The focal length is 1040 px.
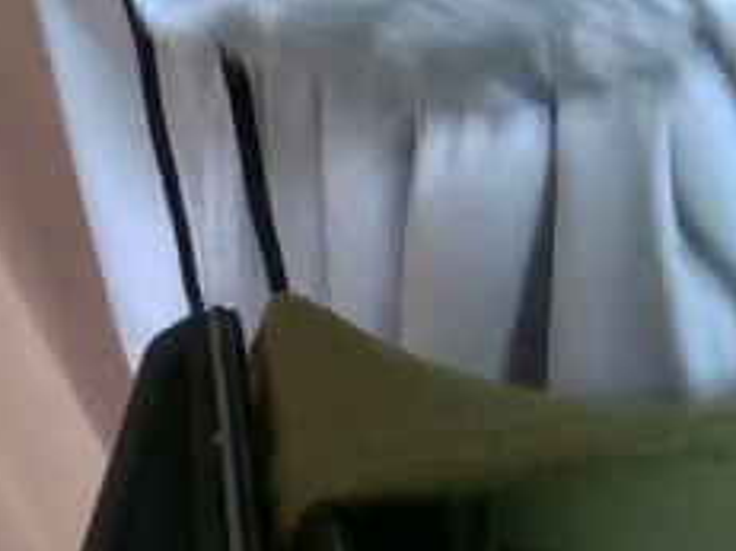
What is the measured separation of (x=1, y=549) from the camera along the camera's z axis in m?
0.721

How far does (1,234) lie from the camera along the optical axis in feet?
1.930

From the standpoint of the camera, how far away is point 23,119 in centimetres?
55.4

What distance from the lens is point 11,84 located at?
542 millimetres
